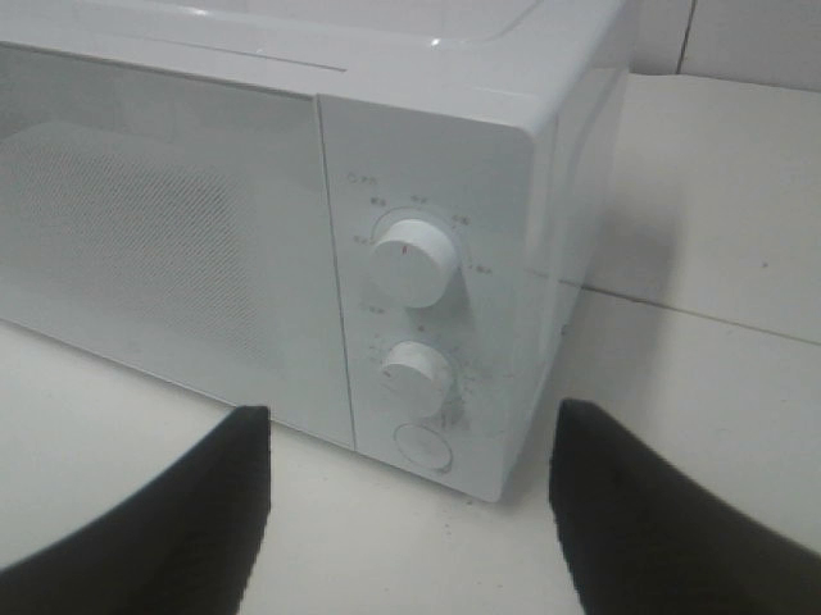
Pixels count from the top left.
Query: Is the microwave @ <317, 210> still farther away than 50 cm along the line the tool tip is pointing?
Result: No.
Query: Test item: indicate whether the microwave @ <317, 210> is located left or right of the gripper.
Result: left
